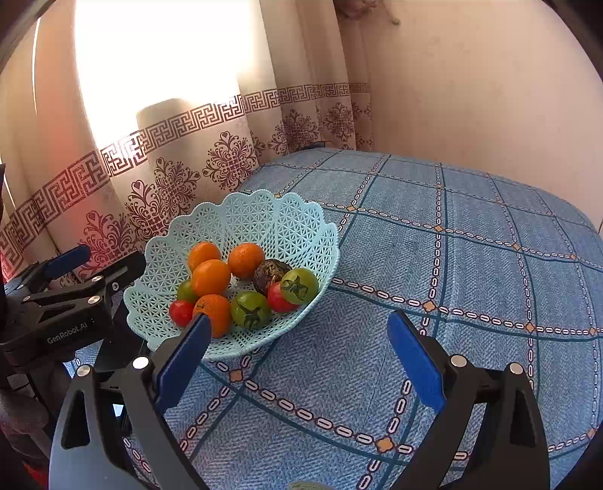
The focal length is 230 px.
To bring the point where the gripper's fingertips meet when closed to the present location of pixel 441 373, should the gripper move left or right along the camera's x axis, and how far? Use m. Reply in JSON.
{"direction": "right", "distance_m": 0.048}

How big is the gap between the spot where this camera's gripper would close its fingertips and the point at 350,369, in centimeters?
7.5

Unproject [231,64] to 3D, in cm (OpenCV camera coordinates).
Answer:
(-13.9, -37.9, 35.2)

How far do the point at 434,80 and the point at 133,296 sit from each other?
3.903ft

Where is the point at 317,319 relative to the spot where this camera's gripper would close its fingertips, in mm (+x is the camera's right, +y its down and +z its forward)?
(15, 25, 67)

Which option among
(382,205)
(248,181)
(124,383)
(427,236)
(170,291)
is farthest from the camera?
(248,181)

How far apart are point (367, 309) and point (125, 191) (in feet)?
1.15

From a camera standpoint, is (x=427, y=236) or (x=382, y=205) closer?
(x=427, y=236)

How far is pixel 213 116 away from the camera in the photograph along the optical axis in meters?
0.38

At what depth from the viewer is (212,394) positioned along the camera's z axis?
0.15 metres

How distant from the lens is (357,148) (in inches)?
41.26

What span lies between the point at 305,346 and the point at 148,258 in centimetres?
19.4

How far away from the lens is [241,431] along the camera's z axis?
0.13 m

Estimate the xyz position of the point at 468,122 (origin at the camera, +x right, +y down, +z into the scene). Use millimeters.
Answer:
(747, -557, 707)

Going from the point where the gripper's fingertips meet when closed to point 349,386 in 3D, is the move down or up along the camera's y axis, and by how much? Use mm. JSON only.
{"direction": "down", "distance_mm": 66}

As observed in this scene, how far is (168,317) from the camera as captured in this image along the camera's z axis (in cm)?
19.6

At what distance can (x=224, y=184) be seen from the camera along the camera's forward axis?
1.543ft

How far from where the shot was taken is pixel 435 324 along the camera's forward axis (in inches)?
6.76

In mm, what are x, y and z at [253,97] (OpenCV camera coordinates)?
(-106, -355, 456)

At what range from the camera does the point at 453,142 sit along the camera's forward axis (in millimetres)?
807

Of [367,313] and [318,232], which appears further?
[318,232]

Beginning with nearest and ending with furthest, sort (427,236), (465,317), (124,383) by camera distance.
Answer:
(124,383), (465,317), (427,236)

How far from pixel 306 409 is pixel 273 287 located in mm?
102

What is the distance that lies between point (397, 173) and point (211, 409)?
443 millimetres

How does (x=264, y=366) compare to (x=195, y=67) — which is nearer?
(x=264, y=366)

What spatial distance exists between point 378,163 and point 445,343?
0.38 meters

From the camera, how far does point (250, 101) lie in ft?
1.51
